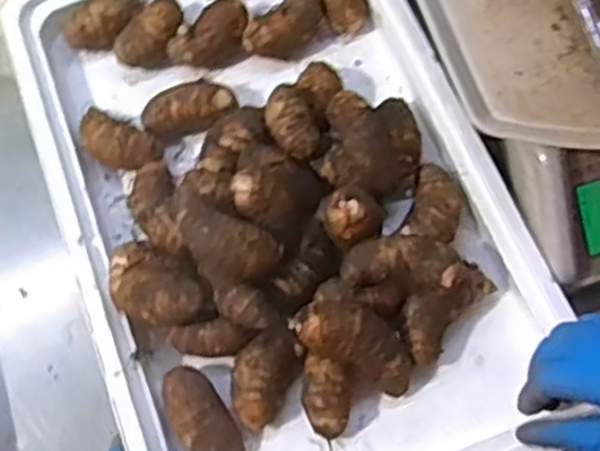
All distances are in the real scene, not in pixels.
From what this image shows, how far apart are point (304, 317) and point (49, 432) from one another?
21.2 centimetres

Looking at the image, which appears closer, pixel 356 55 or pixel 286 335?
pixel 286 335

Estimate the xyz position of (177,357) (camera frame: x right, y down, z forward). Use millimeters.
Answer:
(-85, 92, 566)

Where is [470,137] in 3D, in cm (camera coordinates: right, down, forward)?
(12.2, -6.3, 57.4)

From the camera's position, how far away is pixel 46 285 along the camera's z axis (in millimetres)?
615

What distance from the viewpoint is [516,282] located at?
1.822 feet

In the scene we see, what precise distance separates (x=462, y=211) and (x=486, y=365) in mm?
111

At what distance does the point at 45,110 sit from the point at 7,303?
0.15m

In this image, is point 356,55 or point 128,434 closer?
point 128,434

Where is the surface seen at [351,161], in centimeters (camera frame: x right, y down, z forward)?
(3.7, -4.5, 56.3)

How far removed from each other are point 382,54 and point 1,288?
1.144 feet

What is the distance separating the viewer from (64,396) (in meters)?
0.59

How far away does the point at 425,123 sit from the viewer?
60.4 centimetres

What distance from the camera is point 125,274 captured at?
535 mm

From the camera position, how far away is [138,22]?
0.62 metres

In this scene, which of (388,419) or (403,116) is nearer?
(388,419)

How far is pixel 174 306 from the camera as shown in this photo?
52.1 centimetres

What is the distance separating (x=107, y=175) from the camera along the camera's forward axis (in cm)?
61.6

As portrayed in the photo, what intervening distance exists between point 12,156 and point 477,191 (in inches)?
14.58

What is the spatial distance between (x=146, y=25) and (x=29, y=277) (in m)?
0.22

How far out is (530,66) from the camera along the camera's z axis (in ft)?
1.70
